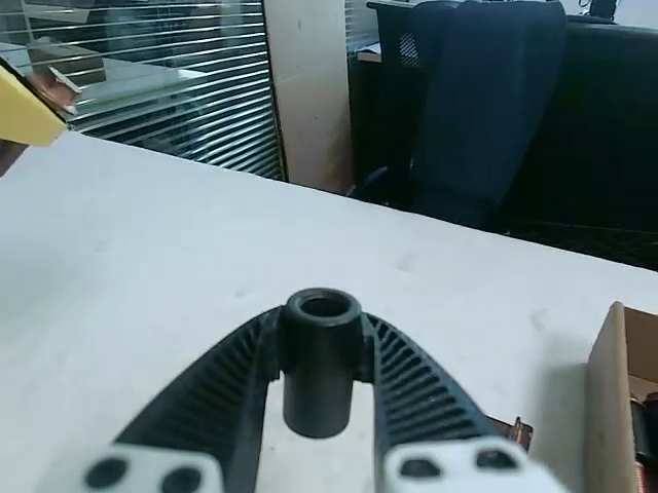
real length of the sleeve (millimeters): 42
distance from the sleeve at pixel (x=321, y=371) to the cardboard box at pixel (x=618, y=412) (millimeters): 169
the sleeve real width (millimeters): 21
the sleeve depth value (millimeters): 121
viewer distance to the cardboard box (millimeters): 214
